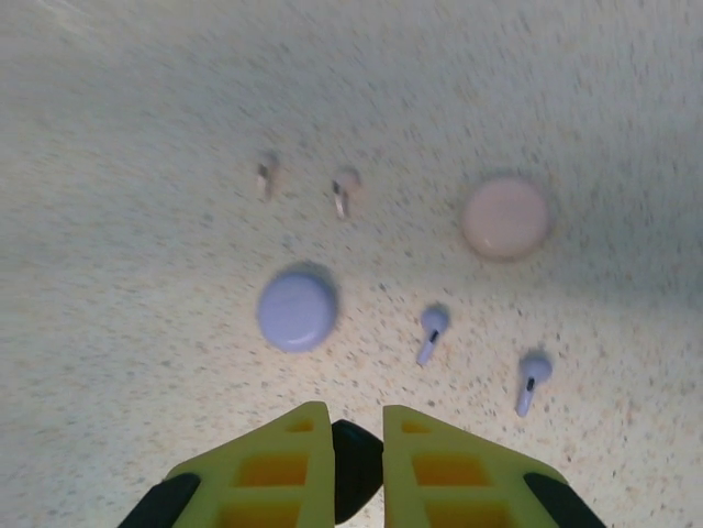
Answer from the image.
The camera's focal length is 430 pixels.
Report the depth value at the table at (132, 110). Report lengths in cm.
34.4 cm
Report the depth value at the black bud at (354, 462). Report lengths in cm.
9.0 cm
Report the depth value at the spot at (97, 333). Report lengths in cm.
30.7 cm
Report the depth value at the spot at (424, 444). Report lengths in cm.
7.2 cm
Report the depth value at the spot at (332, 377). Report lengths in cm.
26.4 cm
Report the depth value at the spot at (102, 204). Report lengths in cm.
33.1 cm
